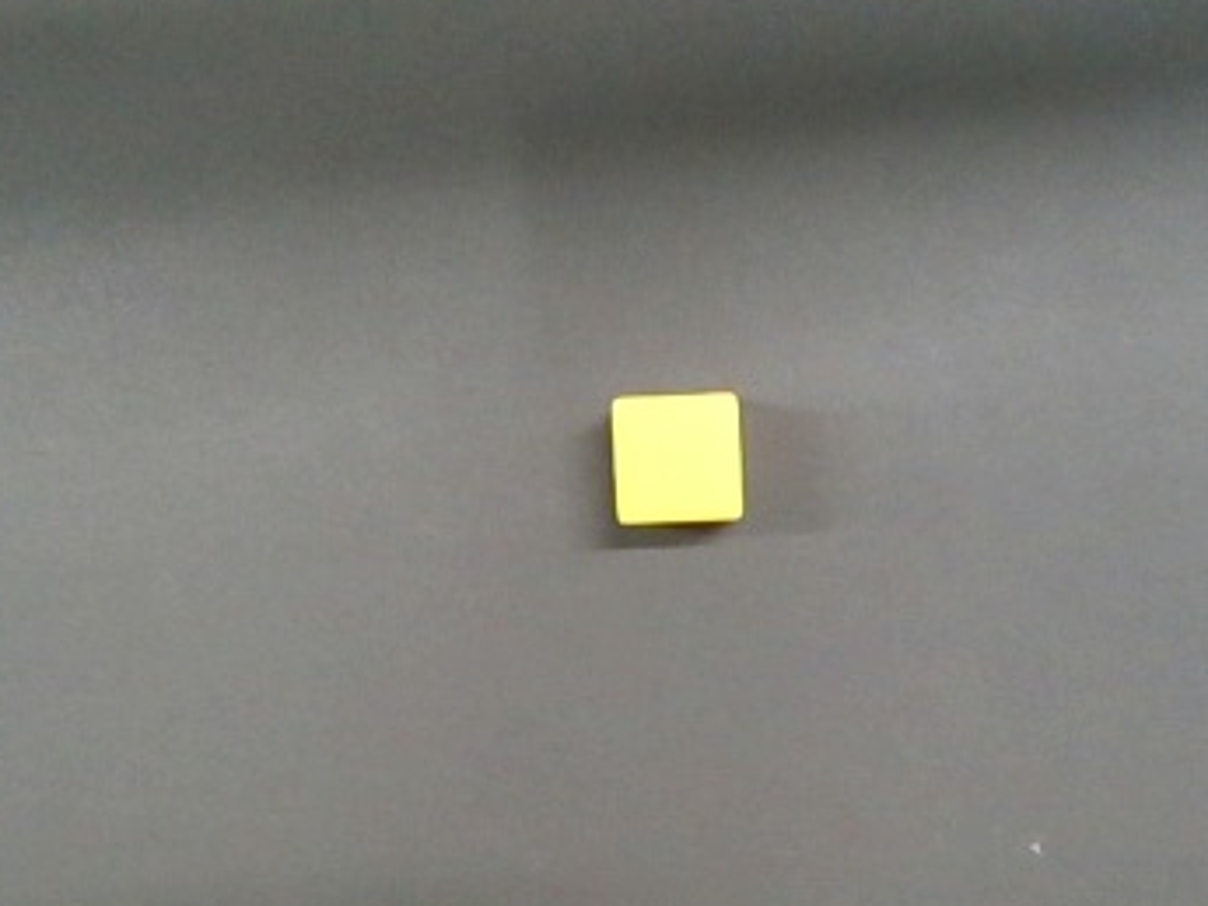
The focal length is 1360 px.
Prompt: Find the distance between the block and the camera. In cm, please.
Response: approx. 53.4 cm

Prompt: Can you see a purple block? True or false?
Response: false

